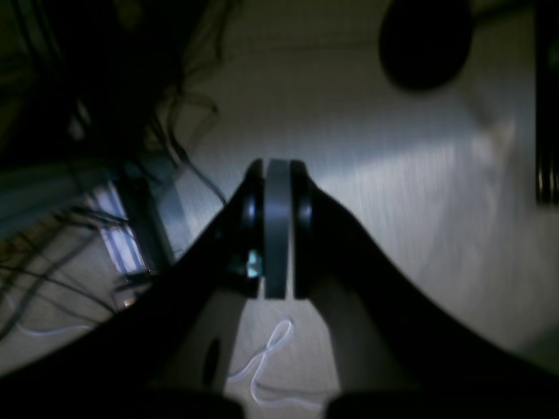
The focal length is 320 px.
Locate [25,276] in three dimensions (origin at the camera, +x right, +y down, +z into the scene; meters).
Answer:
(-0.504, 0.134, 0.636)

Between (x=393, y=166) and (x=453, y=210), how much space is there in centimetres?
16.5

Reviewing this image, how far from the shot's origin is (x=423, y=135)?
59.9cm

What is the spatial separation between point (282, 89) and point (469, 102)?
14.05 inches

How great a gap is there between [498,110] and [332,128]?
0.328 m

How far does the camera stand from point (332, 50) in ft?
1.779

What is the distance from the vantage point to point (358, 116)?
1.891 feet

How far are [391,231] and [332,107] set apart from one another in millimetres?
268

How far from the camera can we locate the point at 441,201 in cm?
63.8

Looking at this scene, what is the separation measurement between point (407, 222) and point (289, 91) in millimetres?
343

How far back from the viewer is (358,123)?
0.579 metres

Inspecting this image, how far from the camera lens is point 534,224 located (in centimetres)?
68.0

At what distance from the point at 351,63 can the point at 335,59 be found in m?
0.031

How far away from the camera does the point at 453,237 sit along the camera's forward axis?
66.2cm

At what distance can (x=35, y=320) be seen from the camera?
0.661m

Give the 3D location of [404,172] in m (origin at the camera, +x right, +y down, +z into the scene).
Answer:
(0.242, -0.072, 0.614)

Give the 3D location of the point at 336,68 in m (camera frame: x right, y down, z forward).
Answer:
(0.098, -0.243, 0.551)

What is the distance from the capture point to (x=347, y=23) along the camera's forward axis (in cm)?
53.5
